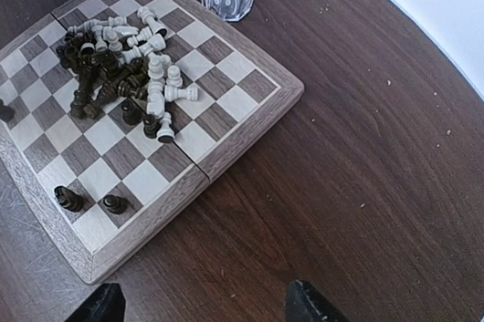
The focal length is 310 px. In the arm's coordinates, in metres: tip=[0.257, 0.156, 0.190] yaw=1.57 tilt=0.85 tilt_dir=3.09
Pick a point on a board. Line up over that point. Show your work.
Board: pixel (47, 148)
Where the gripper would land: (194, 280)
Offset right in the picture ≈ -0.141 m
Offset up in the picture ≈ 0.116 m
Picture right, in the arm's axes = (cos(yaw), sin(yaw)) = (cos(1.57), sin(1.57)) = (0.001, 1.000)
Picture up, in the arm's axes = (-sin(yaw), cos(yaw)) = (-1.000, 0.001)
Move = offset right × picture right + offset up × picture up = -0.141 × (0.001, 1.000) + 0.116 × (-1.000, 0.001) = (-0.116, -0.141) m
Target = tip + move = (0.257, 0.156) + (-0.116, -0.141) = (0.141, 0.015) m
Distance to move = √((-0.116)² + (-0.141)²) = 0.183 m
Already lined up (within 0.02 m)? 0.183 ≥ 0.02, so no
